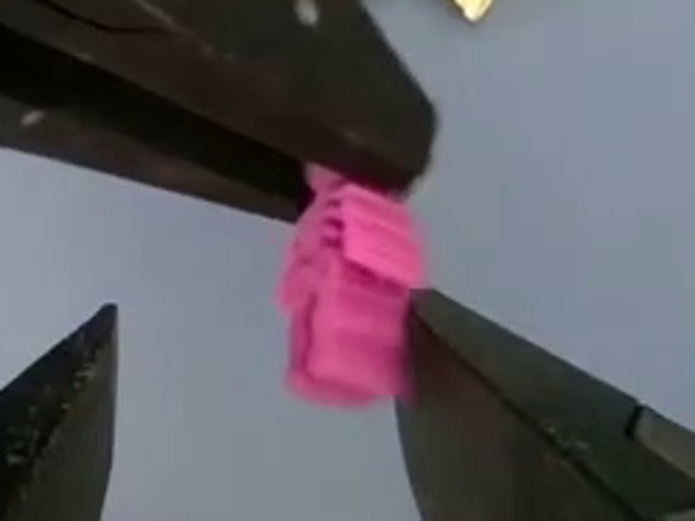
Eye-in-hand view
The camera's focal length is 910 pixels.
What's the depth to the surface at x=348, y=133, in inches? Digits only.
4.0

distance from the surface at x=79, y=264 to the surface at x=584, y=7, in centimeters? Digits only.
14.9

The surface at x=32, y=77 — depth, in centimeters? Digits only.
10.0

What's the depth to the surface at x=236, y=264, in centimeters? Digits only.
24.3

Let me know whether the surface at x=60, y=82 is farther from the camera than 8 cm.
Yes

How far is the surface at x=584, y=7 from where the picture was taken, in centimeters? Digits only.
24.0

